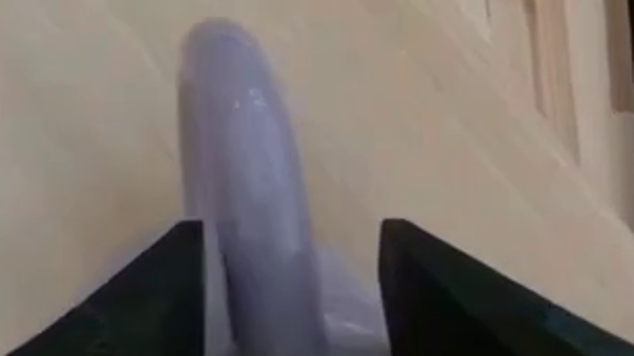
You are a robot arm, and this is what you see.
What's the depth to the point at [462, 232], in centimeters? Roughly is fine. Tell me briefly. Close to 23 centimeters.
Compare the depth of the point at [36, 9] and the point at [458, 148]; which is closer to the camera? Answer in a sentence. That would be the point at [36, 9].
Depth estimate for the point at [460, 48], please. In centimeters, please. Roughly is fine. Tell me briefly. Estimated at 24 centimeters.
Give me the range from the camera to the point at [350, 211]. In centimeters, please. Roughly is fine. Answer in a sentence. That's 22 centimeters.
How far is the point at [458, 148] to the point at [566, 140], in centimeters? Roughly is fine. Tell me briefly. Roughly 21 centimeters in a straight line.
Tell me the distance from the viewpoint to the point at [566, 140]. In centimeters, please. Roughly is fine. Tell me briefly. Depth: 42 centimeters.
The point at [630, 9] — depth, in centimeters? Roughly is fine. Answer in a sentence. Its depth is about 42 centimeters.
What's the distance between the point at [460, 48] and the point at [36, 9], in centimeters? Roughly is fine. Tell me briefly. About 14 centimeters apart.
